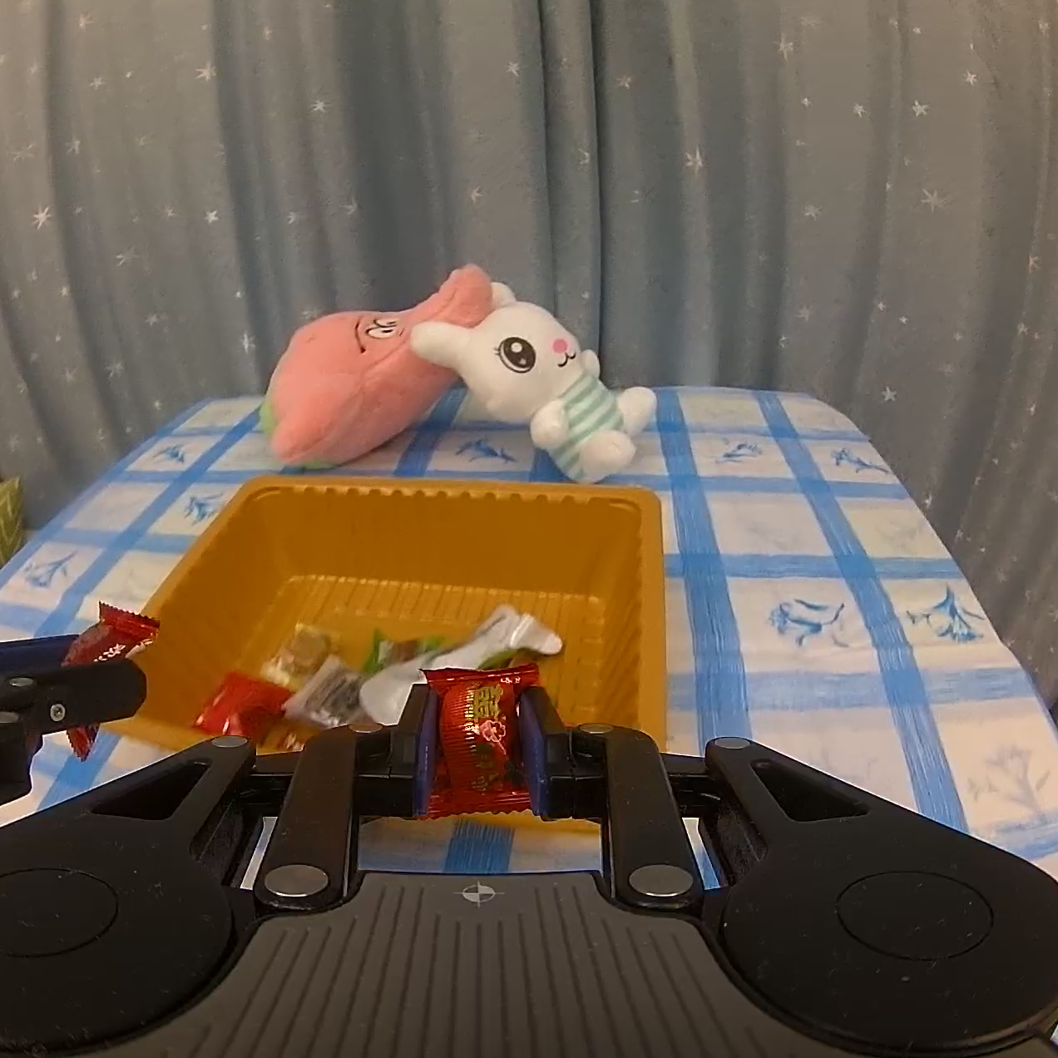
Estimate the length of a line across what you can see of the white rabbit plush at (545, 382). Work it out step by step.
True span ≈ 15.3 cm
Edges: (475, 326), (635, 453)
Span in pixels = sqrt((635 - 475)^2 + (453 - 326)^2) = 204 px
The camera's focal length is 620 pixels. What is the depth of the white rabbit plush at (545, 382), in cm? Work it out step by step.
Distance = focal length * true span / span in pixels = 620 * 15.3 / 204 = 46.5 cm
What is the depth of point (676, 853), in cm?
6.1
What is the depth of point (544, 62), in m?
0.49
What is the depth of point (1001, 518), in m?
0.75
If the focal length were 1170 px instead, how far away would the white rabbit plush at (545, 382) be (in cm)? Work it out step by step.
Distance = focal length * true span / span in pixels = 1170 * 15.3 / 204 = 87.8 cm
